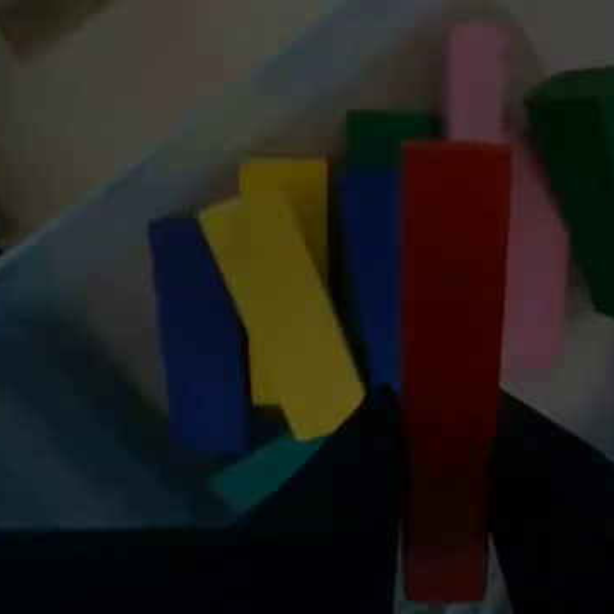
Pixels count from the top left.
The actual length of the long blue block at (203, 340) is close to seven centimetres.
Of the two, the red bar and the long blue block at (203, 340), the one nearest the camera is the red bar.
